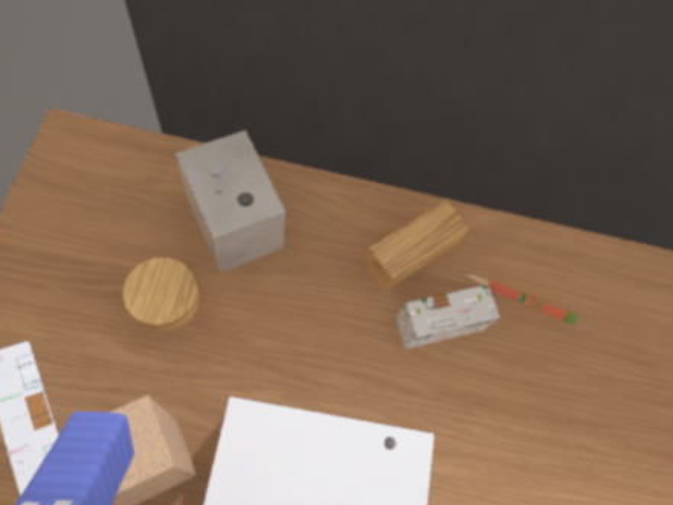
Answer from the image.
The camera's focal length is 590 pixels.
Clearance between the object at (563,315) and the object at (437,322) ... 1.6 cm
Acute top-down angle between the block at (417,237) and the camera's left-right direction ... 36°
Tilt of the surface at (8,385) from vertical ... 76°
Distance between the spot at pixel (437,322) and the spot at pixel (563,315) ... 13.6 cm
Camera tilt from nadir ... 23°
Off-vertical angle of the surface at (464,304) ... 90°
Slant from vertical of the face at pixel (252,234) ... 0°
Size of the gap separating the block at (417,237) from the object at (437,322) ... 2.6 cm
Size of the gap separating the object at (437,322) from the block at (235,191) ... 12.0 cm
